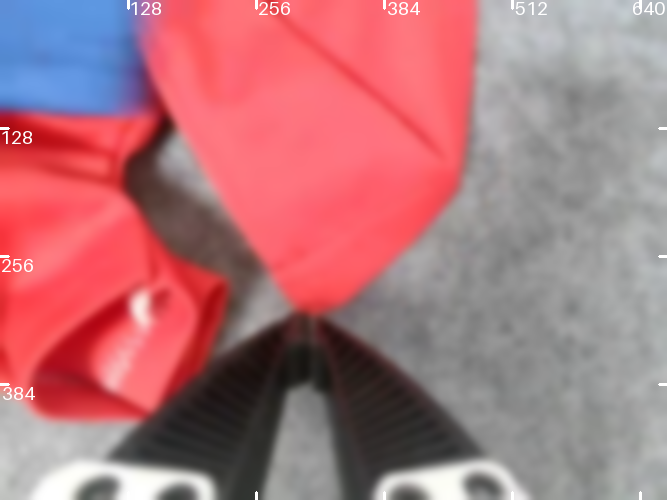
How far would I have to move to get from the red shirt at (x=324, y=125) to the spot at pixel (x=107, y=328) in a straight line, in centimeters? 8.3 centimeters
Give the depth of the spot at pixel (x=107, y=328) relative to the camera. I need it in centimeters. 13.2 centimeters
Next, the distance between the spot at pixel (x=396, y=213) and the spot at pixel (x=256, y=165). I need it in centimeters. 4.2 centimeters
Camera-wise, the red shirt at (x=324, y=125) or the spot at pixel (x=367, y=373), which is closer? the spot at pixel (x=367, y=373)
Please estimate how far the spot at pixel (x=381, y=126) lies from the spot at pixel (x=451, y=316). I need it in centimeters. 7.1 centimeters
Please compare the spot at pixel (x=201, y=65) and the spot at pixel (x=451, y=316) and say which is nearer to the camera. the spot at pixel (x=201, y=65)
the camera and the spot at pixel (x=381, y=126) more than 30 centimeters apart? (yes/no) no
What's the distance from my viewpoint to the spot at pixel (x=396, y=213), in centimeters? 13.5 centimeters
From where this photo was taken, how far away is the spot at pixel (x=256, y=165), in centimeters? 13.6 centimeters
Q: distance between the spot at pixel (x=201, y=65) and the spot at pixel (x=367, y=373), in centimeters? 9.8 centimeters
